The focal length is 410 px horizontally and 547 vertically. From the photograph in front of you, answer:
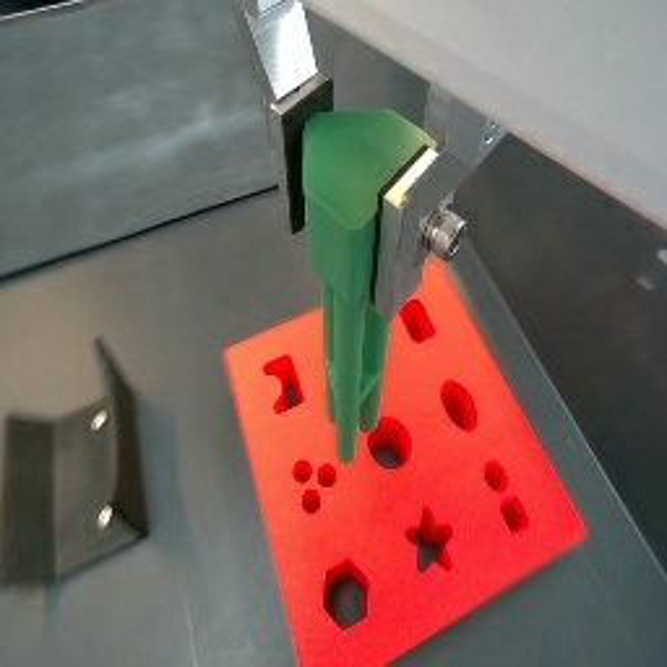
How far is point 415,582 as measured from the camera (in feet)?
0.963

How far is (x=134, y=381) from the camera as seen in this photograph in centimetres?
42.6

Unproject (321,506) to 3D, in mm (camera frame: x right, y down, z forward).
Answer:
(-3, 102, 318)

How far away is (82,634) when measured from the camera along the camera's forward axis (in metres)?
0.326

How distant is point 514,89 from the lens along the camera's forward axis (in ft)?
0.222

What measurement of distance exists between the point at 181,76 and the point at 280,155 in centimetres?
45.0

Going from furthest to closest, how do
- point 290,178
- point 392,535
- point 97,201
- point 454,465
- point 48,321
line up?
point 97,201
point 48,321
point 454,465
point 392,535
point 290,178

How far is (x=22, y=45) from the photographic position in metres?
0.475

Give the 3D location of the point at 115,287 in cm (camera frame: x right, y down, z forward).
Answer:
(-24.9, -4.0, 47.9)

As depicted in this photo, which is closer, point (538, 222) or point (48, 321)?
point (538, 222)

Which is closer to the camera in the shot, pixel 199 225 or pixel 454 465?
pixel 454 465

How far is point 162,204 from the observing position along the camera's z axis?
517mm

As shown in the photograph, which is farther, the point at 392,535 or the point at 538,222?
the point at 538,222

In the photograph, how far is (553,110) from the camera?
6.5cm

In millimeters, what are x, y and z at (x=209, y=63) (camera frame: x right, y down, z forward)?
(-147, -255, 509)

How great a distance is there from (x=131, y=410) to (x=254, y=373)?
13.1 centimetres

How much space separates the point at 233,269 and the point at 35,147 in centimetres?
26.1

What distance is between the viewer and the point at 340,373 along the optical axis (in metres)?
0.170

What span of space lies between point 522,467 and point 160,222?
45.8 cm

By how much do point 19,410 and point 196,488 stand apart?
20.3cm

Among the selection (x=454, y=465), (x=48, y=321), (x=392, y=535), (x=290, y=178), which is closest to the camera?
(x=290, y=178)

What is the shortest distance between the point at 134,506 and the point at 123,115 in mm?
360

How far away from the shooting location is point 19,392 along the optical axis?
421mm
